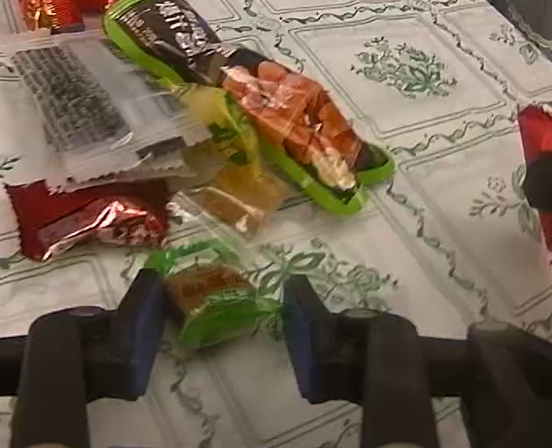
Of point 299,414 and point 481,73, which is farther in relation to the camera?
point 481,73

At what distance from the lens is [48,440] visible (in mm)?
66

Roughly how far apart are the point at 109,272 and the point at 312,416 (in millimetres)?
71

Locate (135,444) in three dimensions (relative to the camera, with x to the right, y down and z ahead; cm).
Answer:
(-3.4, 5.7, 14.4)

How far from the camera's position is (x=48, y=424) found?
2.71 inches

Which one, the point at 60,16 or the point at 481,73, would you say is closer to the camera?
the point at 60,16

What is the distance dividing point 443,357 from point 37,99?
147 mm

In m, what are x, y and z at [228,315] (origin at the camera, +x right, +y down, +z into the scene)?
(-0.012, 0.024, 0.153)

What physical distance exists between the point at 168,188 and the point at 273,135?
3.8 centimetres

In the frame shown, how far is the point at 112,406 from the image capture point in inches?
5.84

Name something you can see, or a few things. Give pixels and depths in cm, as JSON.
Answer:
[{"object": "small green-wrapped candy", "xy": [214, 292], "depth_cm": 15.3}]

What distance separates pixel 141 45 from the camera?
0.201m

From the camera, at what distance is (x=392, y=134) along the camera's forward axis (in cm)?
23.8

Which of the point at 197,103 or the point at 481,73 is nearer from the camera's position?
the point at 197,103

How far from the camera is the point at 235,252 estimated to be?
0.605 feet

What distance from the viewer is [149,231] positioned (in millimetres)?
174

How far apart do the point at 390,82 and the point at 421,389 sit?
200 mm

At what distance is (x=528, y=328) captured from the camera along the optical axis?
19.3 centimetres
